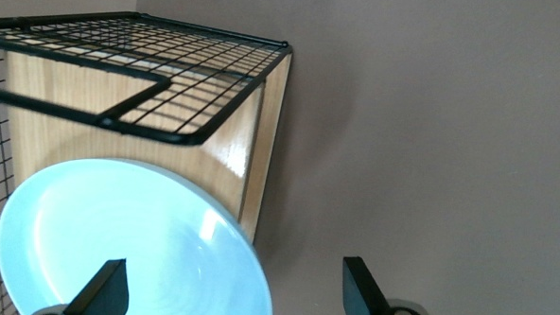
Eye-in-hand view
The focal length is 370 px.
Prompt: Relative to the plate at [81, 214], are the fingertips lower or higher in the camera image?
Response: Lower.

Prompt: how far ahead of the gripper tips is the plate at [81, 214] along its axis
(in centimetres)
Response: Roughly 6.8 centimetres.

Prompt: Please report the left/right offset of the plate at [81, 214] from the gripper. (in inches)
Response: Left by 4.0 inches.

